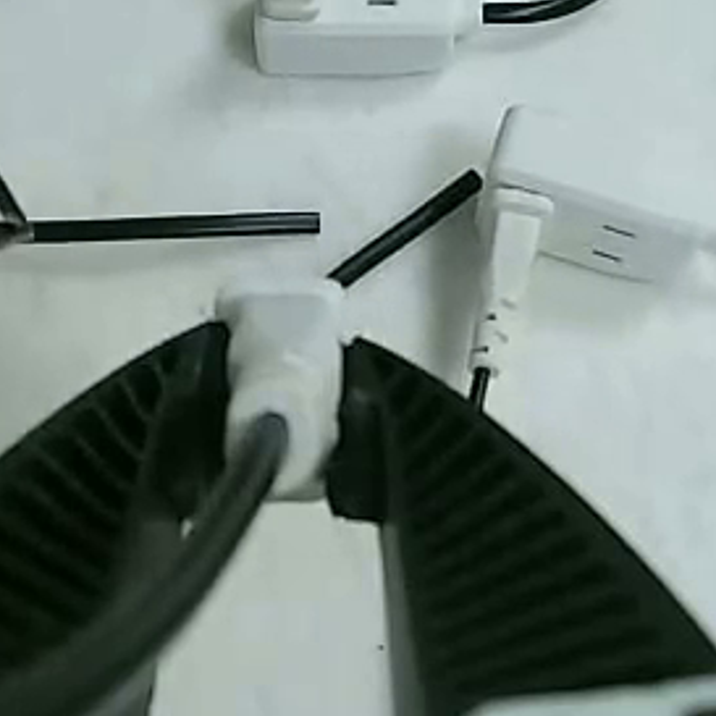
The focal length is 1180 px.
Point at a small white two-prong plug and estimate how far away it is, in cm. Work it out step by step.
Pixel: (276, 342)
Opposite edges: (232, 389), (339, 389)
Apparent size = 339 - 232 = 107 px
Physical size ≈ 1.2 cm
Depth = focal length * physical size / apparent size = 1180 * 1.2 / 107 = 13.2 cm
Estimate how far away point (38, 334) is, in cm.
27.2
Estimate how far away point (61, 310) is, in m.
0.274
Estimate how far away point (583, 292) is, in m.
0.272
